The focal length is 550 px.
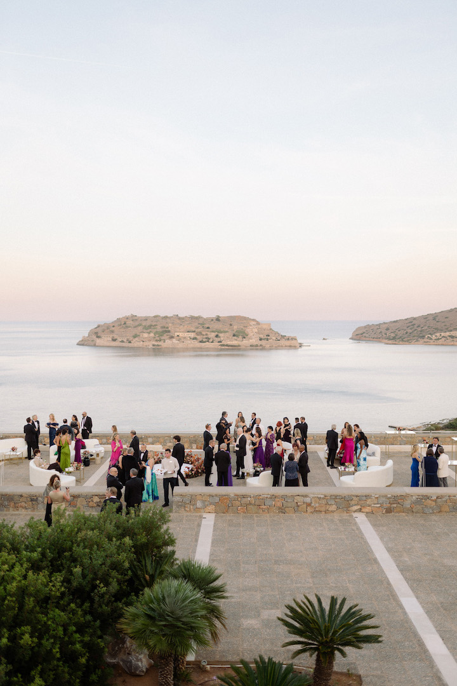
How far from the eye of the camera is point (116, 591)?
5.52 metres

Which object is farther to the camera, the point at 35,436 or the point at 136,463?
the point at 35,436

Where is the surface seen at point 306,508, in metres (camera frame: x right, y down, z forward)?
(1.58, 3.34, 11.17)

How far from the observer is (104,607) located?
17.5ft

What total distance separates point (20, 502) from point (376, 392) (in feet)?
224

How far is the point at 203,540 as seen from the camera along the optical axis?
971 cm

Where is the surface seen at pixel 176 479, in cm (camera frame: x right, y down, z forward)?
(-114, 301, 1217)

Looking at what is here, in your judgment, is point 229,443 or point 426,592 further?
point 229,443

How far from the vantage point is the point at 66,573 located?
543 cm

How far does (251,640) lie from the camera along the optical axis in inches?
252

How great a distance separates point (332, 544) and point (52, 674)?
600 centimetres

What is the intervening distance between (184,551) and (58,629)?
4592 mm

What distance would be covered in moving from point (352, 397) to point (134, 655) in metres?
65.9

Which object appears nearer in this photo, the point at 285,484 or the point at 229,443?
the point at 285,484

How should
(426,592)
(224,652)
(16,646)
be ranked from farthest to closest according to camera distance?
(426,592) > (224,652) > (16,646)

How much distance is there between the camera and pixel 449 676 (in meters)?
5.71

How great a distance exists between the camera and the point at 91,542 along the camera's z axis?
19.2 feet

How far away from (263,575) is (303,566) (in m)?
0.72

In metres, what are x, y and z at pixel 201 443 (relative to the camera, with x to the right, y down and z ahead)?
(-0.91, 3.36, 18.58)

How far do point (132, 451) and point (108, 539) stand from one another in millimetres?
5732

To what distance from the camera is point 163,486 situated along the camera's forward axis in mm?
12781

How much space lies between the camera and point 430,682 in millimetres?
5629

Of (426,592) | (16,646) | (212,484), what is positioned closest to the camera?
(16,646)
